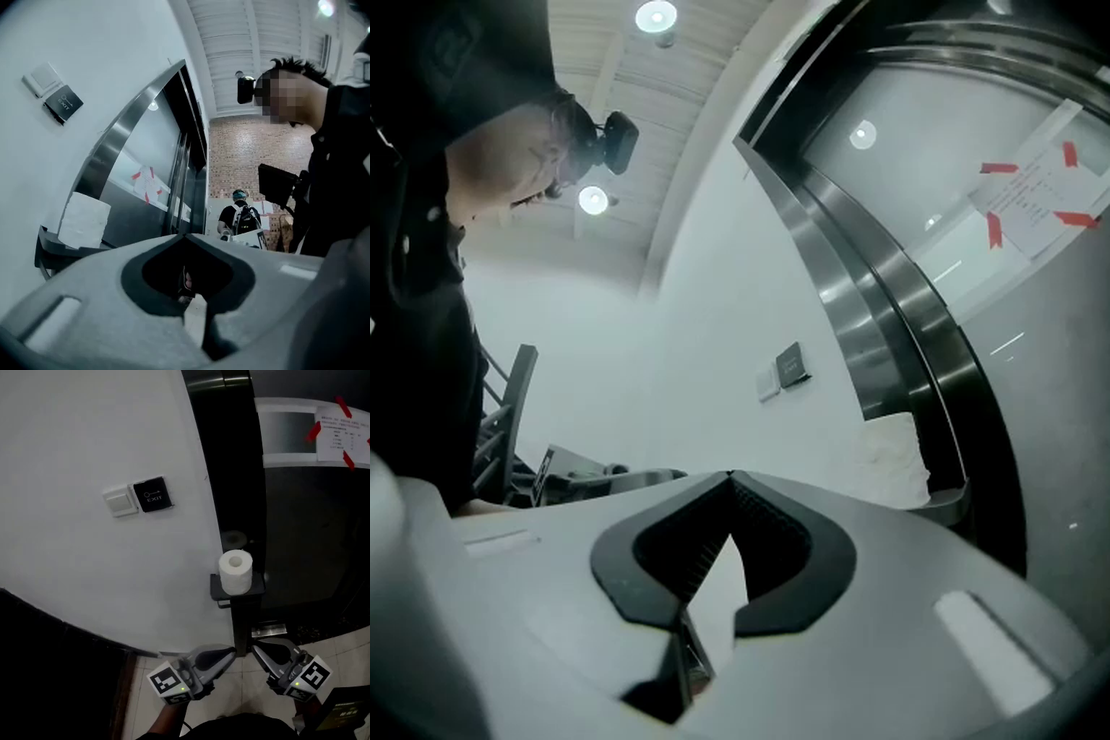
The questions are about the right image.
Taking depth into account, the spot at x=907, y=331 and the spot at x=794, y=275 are 32.6 cm apart.
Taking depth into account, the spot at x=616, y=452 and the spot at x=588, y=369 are 136.2 cm apart.
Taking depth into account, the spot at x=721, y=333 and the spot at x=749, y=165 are 89.8 cm apart.
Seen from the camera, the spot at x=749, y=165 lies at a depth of 87.1 cm.
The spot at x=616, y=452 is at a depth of 277.5 cm.
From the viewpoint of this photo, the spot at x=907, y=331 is 43.5 cm away.
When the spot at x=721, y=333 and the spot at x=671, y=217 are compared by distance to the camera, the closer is the spot at x=721, y=333.
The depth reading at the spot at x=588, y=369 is 303.7 cm.
